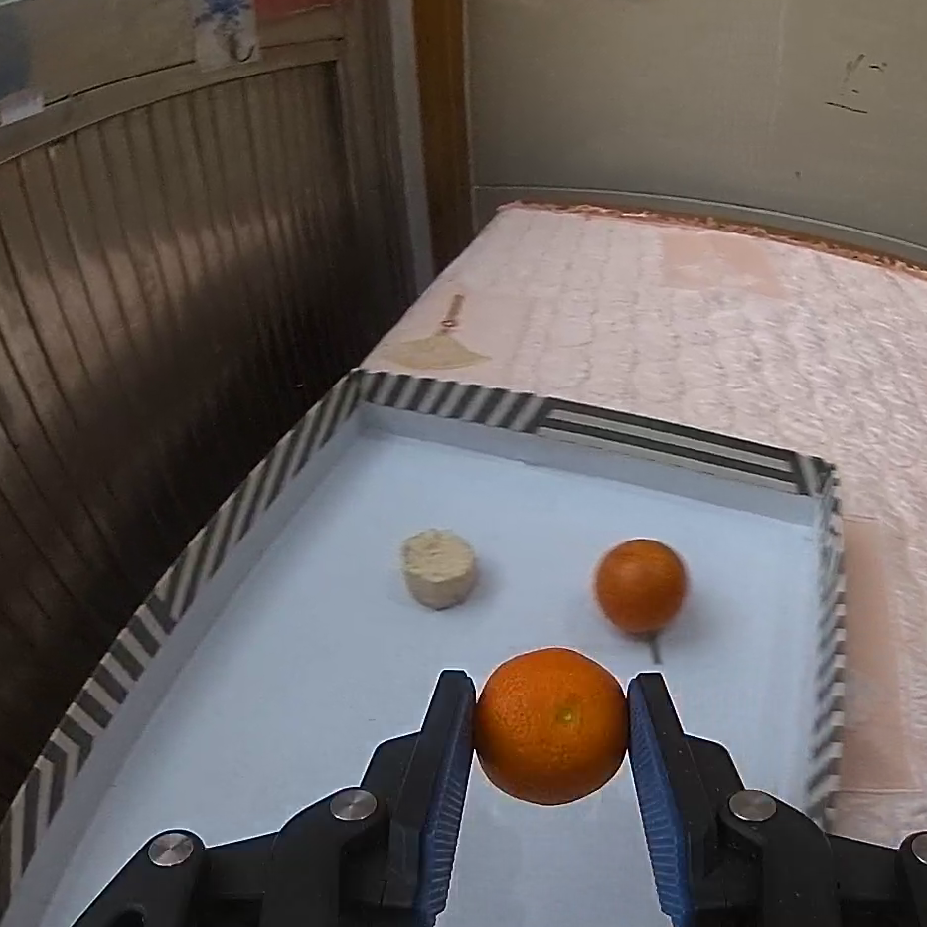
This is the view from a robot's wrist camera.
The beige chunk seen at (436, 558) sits 220 millimeters from the camera.
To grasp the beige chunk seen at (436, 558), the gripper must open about 27 millimeters.
